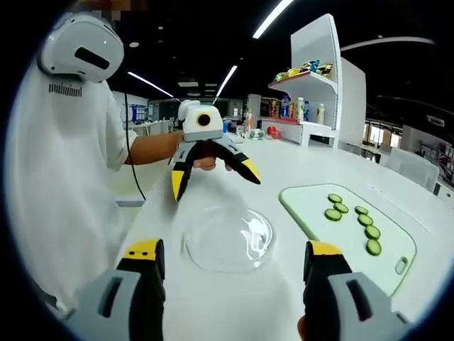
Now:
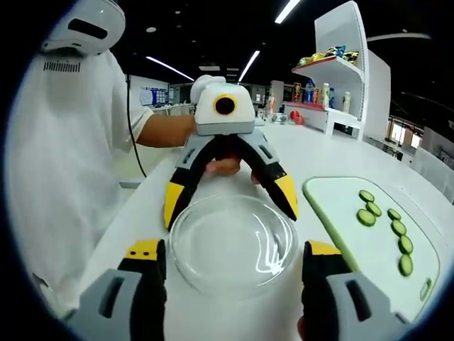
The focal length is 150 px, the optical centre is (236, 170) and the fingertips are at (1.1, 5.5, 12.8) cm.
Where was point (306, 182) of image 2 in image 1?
[281, 192]
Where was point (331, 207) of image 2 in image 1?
[303, 209]
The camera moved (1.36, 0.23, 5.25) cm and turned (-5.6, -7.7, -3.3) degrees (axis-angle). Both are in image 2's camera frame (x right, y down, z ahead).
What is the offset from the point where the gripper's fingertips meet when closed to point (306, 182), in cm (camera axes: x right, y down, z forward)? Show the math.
Match in image 1: (281, 192)
Lens distortion: small
Corrected for the turn = (281, 192) rotated by (5.6, 7.7, 3.3) degrees = (302, 181)
Parallax in x = 302 − 306 = -4 px, too small to triangulate
Depth by eye ≈ 22.4 cm
Right of the camera ≈ 11.3 cm
Down from the camera ≈ 2.0 cm
From the fingertips = (right, down, depth) − fingertips = (11.3, 2.0, 22.4) − (1.1, 5.5, 12.8) = (10.2, -3.5, 9.6) cm
Is that point where the fingertips would close? no
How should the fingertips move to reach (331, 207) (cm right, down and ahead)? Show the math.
Match in image 1: (303, 209)
Lens distortion: too large to triangulate
Depth by eye ≈ 16.2 cm
Right of the camera ≈ 12.4 cm
Down from the camera ≈ 4.7 cm
From the fingertips = (right, down, depth) − fingertips = (12.4, 4.7, 16.2) − (1.1, 5.5, 12.8) = (11.3, -0.8, 3.4) cm
Is that point where the fingertips would close? no
